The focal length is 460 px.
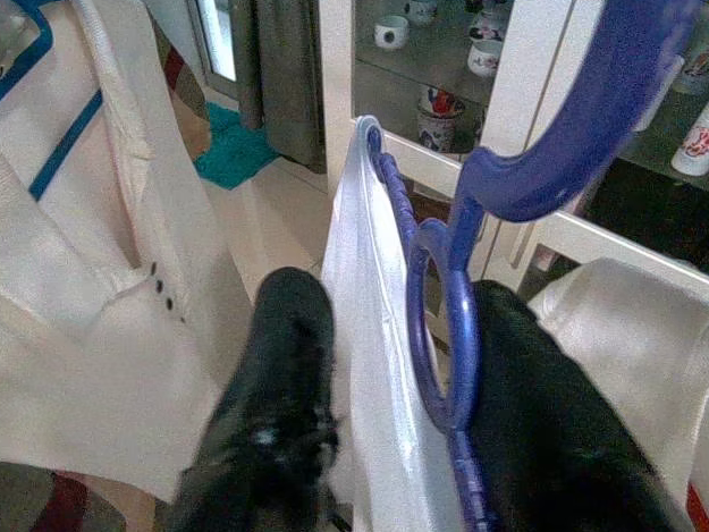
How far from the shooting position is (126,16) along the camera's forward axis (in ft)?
0.953

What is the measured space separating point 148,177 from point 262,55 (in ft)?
3.202

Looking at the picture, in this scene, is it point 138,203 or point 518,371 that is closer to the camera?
point 518,371

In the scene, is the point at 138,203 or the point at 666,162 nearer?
the point at 138,203

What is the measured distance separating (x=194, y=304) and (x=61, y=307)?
0.501ft

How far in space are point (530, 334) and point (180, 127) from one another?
0.431 m

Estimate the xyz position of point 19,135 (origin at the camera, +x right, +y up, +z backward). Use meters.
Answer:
(-0.165, 0.065, -0.224)

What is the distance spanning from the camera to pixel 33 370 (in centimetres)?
22.3

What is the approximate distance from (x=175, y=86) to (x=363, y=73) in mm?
412

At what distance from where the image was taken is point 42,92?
0.787 feet

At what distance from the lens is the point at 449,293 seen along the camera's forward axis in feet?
0.263

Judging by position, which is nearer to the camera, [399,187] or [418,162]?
[399,187]

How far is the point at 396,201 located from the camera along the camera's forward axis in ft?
0.565

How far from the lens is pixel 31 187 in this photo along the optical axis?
0.230 m

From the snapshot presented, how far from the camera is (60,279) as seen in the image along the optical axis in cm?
23.2

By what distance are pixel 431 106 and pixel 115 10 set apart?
0.649 m

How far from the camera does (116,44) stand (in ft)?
0.907

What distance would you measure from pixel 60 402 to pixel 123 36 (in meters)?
0.221

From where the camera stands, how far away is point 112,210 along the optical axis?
302 mm

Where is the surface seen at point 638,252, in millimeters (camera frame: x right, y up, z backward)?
(376, 18, -604)

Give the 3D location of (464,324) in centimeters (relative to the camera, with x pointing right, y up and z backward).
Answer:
(1.8, -1.0, -7.7)

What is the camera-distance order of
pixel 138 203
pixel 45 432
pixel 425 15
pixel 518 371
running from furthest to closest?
pixel 425 15
pixel 138 203
pixel 45 432
pixel 518 371

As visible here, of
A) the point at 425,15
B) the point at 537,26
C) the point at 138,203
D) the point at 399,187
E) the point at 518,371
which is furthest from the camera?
the point at 425,15
